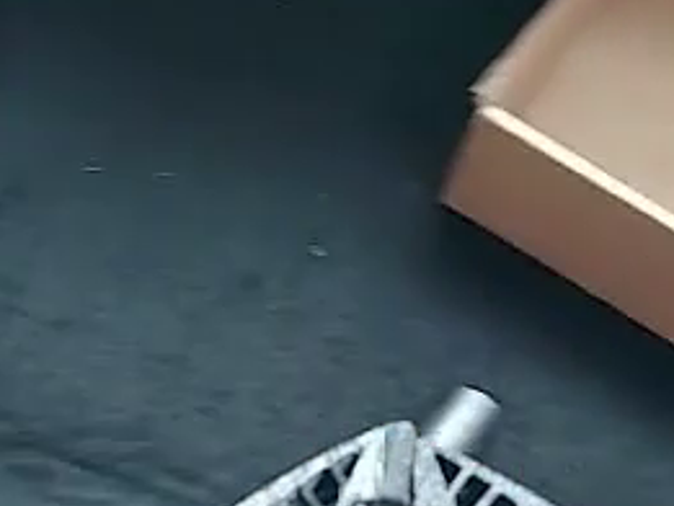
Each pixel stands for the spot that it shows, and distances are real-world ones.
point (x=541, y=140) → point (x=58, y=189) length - 15 cm.
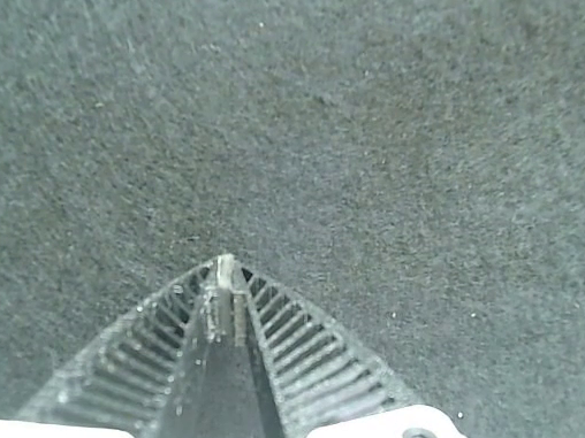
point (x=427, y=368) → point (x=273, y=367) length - 6 cm.
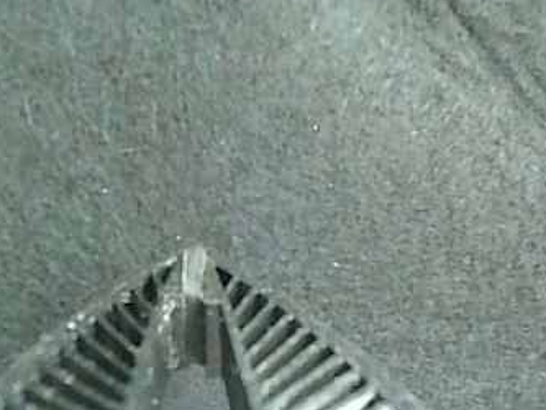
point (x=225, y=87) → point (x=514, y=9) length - 8 cm.
